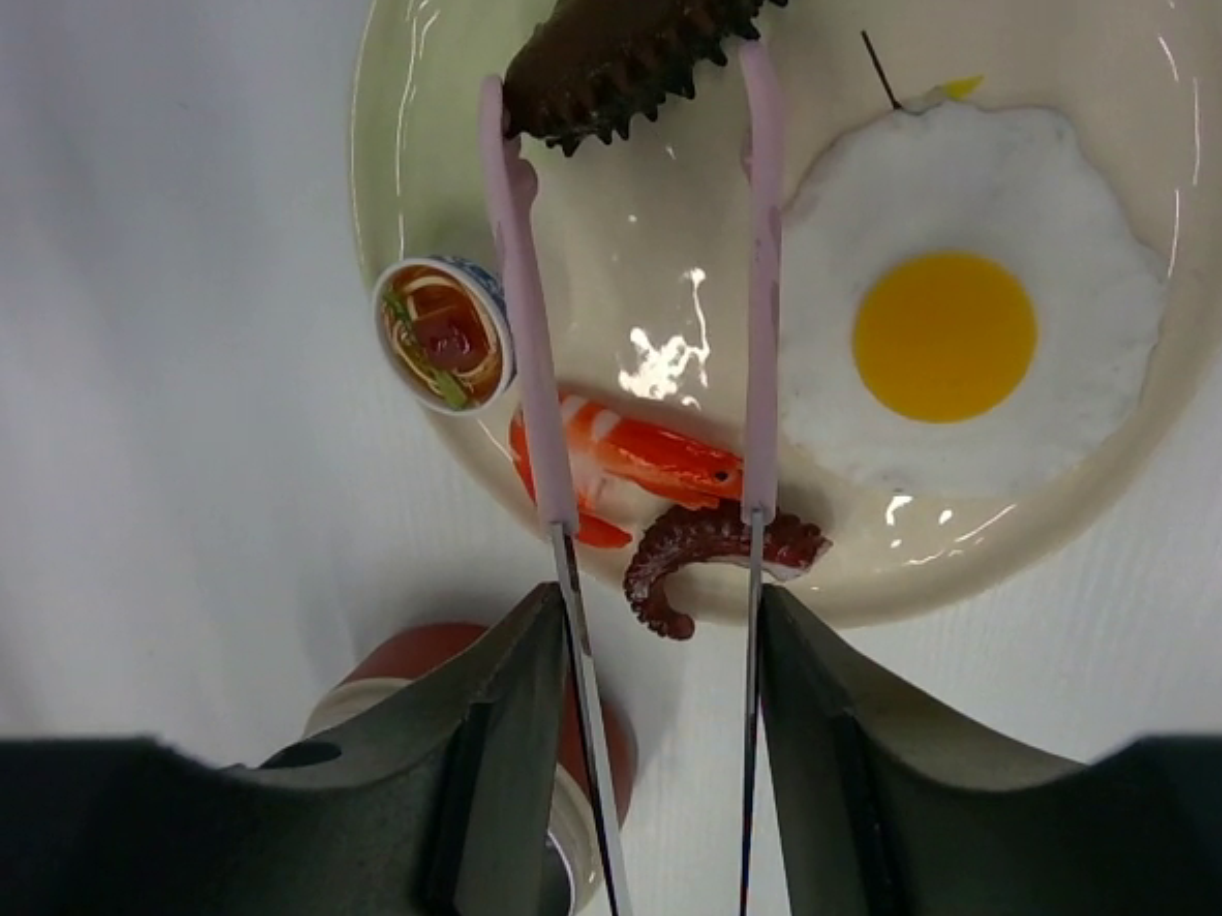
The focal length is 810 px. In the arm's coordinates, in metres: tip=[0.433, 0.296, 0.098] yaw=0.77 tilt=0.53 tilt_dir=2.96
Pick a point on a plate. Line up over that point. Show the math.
Plate: pixel (642, 220)
Going straight down, the gripper lands at: (749, 461)
Error right in the picture ≈ -0.031 m
Error up in the picture ≈ 0.058 m
Picture right, in the arm's axes = (cos(yaw), sin(yaw)) = (cos(0.77), sin(0.77)) = (0.718, 0.696)
Picture up, in the arm's axes = (-sin(yaw), cos(yaw)) = (-0.696, 0.718)
Move = error right × picture right + error up × picture up = -0.031 × (0.718, 0.696) + 0.058 × (-0.696, 0.718) = (-0.063, 0.020) m
New position = tip + move = (0.433, 0.296) + (-0.063, 0.020) = (0.370, 0.316) m
Distance to move = √((-0.063)² + 0.020²) = 0.066 m
Lined up before the move (within 0.02 m)? 0.066 ≥ 0.02, so no
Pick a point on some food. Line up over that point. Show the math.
Food: pixel (972, 292)
Going straight down, the gripper lands at: (749, 461)
Error right in the picture ≈ 0.048 m
Error up in the picture ≈ 0.047 m
Picture right, in the arm's axes = (cos(yaw), sin(yaw)) = (cos(0.77), sin(0.77)) = (0.718, 0.696)
Picture up, in the arm's axes = (-sin(yaw), cos(yaw)) = (-0.696, 0.718)
Move = error right × picture right + error up × picture up = 0.048 × (0.718, 0.696) + 0.047 × (-0.696, 0.718) = (0.002, 0.067) m
New position = tip + move = (0.433, 0.296) + (0.002, 0.067) = (0.435, 0.363) m
Distance to move = √(0.002² + 0.067²) = 0.067 m
Lined up before the move (within 0.02 m)? 0.067 ≥ 0.02, so no
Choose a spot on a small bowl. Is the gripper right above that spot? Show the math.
Small bowl: pixel (462, 391)
Going straight down, the gripper lands at: (749, 461)
Error right in the picture ≈ -0.076 m
Error up in the picture ≈ 0.015 m
Picture right, in the arm's axes = (cos(yaw), sin(yaw)) = (cos(0.77), sin(0.77)) = (0.718, 0.696)
Picture up, in the arm's axes = (-sin(yaw), cos(yaw)) = (-0.696, 0.718)
Move = error right × picture right + error up × picture up = -0.076 × (0.718, 0.696) + 0.015 × (-0.696, 0.718) = (-0.065, -0.042) m
New position = tip + move = (0.433, 0.296) + (-0.065, -0.042) = (0.368, 0.254) m
Distance to move = √((-0.065)² + (-0.042)²) = 0.077 m
Lined up (within 0.02 m)? 0.077 ≥ 0.02, so no
